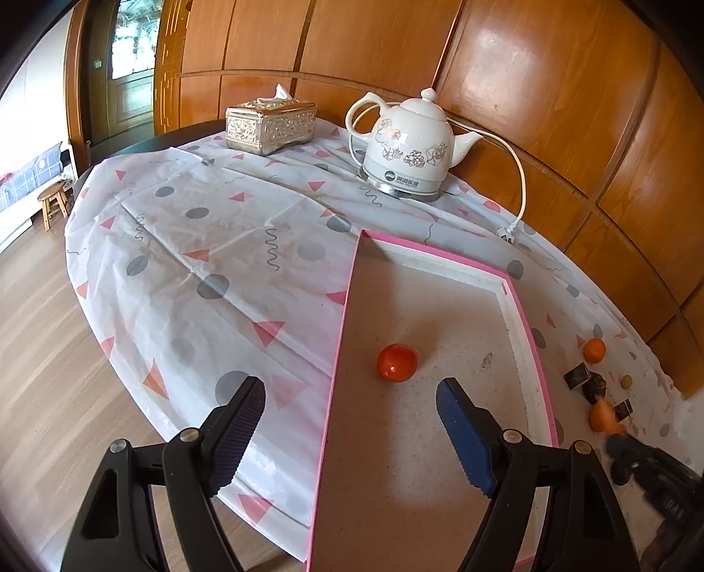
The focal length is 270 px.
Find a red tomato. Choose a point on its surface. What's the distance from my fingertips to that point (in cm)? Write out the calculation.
Where the fingertips would meet: at (349, 377), depth ≈ 13.1 cm
Red tomato: at (397, 362), depth ≈ 18.4 cm
Ahead = object depth - fingertip depth = 18.4 - 13.1 = 5.3 cm
Right of the fingertips ≈ 3.3 cm
Down from the fingertips ≈ 0.4 cm
Total distance = √(ahead² + right² + down²) = √(5.3² + 3.3² + 0.4²) = 6.3 cm
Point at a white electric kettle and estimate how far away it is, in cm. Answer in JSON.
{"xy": [414, 145], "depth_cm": 35.4}
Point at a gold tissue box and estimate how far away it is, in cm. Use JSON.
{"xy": [260, 126], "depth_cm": 38.9}
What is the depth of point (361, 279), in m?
0.261
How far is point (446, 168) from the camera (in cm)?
39.8
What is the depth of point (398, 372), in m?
0.183
